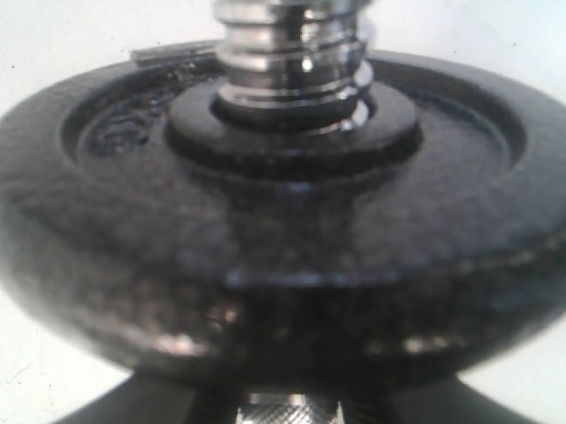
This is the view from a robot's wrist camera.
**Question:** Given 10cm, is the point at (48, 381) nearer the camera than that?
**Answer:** no

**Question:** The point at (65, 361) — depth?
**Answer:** Looking through the camera, the point at (65, 361) is about 22.3cm away.

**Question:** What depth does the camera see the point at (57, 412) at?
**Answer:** From the viewpoint of this photo, the point at (57, 412) is 22.5cm away.

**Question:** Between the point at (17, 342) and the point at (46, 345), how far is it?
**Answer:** The Euclidean distance from the point at (46, 345) to the point at (17, 342) measures 1.3cm.

